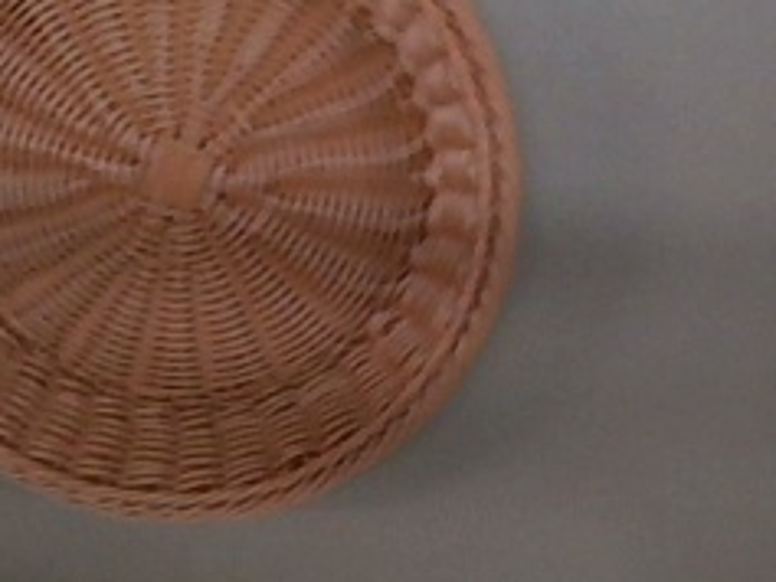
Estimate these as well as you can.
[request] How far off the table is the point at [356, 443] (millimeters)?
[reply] The point at [356, 443] is 56 millimetres above the table.
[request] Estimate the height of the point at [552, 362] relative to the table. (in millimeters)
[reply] Relative to the table, the height of the point at [552, 362] is 0 millimetres.
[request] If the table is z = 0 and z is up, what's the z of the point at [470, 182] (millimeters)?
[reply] Relative to the table, the height of the point at [470, 182] is 45 millimetres.
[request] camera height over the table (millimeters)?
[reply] The camera is 581 millimetres above the table.
